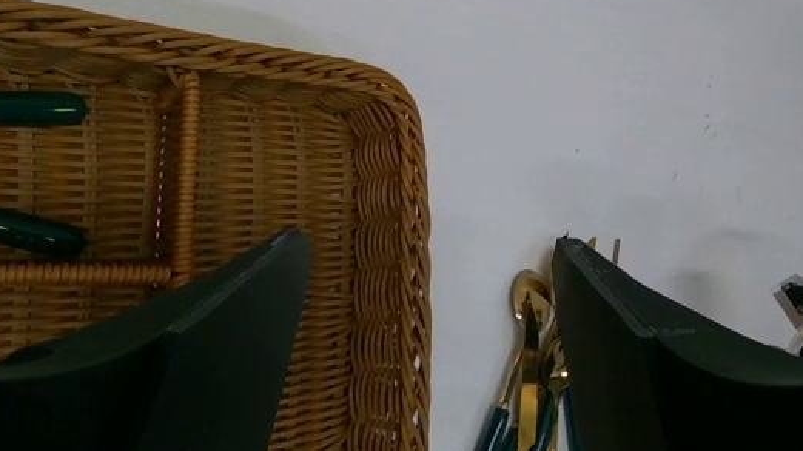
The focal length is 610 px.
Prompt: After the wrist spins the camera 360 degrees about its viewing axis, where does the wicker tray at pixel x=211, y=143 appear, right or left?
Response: left

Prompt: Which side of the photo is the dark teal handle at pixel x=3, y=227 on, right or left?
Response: left

